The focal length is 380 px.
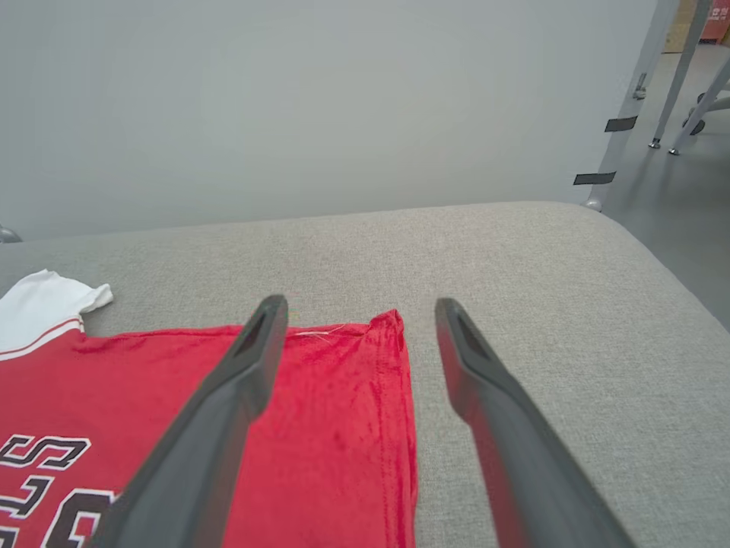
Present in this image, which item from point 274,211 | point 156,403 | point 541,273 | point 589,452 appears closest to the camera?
point 589,452

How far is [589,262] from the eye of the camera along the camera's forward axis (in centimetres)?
38.2

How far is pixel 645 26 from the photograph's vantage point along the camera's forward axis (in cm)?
50.0

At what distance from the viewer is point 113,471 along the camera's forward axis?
9.15 inches

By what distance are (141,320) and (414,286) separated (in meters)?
0.26

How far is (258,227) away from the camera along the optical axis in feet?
1.52

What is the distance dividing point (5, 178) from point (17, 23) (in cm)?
31.1

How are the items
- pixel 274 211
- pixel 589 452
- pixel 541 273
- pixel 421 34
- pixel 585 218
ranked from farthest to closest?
pixel 274 211 > pixel 421 34 > pixel 585 218 > pixel 541 273 > pixel 589 452

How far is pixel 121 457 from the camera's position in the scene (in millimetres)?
239

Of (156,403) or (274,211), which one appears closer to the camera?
(156,403)

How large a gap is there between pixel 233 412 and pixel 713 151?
2049mm

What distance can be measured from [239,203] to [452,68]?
0.43m

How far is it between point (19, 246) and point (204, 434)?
23.42 inches

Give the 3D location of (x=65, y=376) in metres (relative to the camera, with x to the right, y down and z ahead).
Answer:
(-0.243, 0.083, 0.286)

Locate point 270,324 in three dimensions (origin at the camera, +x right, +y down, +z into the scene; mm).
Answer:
(-24, 13, 92)

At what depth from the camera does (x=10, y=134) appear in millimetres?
599

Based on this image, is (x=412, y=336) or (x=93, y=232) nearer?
(x=412, y=336)

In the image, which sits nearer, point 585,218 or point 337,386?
point 337,386

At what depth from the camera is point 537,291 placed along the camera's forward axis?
1.137ft

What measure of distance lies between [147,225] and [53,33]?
0.34 m

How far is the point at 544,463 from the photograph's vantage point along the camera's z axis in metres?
0.06

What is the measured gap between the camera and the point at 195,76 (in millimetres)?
544

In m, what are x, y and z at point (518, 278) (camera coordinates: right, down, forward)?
(0.145, 0.004, 0.360)
